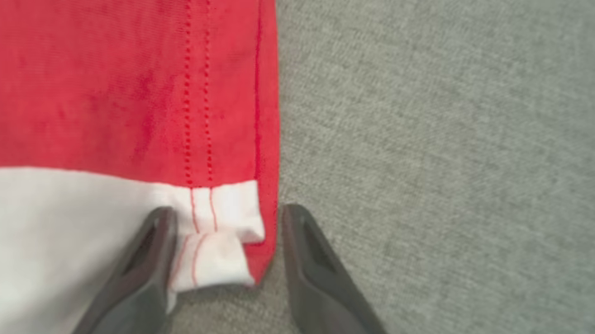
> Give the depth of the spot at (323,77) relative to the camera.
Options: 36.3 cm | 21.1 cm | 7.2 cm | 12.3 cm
12.3 cm
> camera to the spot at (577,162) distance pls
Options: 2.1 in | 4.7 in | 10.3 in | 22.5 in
4.7 in
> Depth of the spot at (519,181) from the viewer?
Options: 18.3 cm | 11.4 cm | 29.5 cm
11.4 cm
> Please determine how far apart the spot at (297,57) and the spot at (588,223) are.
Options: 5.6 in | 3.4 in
3.4 in
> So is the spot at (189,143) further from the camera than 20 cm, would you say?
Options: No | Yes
No
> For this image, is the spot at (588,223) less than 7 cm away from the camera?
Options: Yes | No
No
